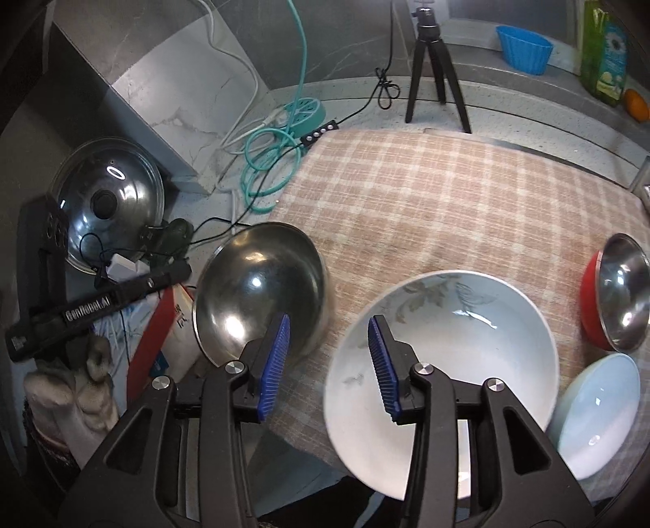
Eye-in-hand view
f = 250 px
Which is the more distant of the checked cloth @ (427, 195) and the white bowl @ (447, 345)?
The checked cloth.
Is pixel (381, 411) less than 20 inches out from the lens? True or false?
True.
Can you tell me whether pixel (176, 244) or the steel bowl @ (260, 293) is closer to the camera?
The steel bowl @ (260, 293).
